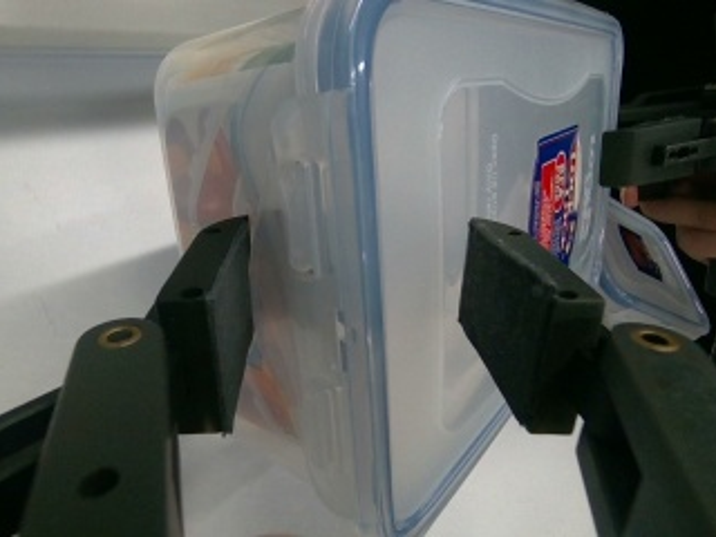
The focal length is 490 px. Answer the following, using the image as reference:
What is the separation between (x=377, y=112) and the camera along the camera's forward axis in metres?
0.095

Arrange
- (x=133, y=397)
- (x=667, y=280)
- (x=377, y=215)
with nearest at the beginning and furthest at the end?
(x=133, y=397) → (x=377, y=215) → (x=667, y=280)

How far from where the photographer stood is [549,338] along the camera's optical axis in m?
0.081

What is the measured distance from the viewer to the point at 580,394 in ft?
0.273

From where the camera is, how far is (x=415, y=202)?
114mm

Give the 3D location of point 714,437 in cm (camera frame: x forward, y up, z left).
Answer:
(5.7, -1.9, -4.0)

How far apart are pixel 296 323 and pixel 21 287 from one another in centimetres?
9.3

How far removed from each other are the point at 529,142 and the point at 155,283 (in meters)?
0.143

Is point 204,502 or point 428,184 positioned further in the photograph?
point 204,502

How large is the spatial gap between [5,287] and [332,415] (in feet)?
0.350

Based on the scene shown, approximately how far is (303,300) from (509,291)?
42 mm

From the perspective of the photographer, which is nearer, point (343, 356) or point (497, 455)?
point (343, 356)

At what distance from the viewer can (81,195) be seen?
166mm

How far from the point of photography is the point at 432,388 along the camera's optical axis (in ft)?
0.456

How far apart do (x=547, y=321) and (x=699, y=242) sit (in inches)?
9.21

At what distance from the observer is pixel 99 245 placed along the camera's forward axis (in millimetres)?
162

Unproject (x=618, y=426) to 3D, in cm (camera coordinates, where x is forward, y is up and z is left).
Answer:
(7.2, -2.3, -3.7)

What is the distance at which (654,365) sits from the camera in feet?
0.230

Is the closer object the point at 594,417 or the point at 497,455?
the point at 594,417

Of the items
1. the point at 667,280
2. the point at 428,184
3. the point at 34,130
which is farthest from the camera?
the point at 667,280

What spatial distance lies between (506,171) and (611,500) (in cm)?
12.1

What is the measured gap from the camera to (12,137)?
0.525 ft

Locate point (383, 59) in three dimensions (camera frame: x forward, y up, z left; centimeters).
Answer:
(9.5, 4.1, -0.5)
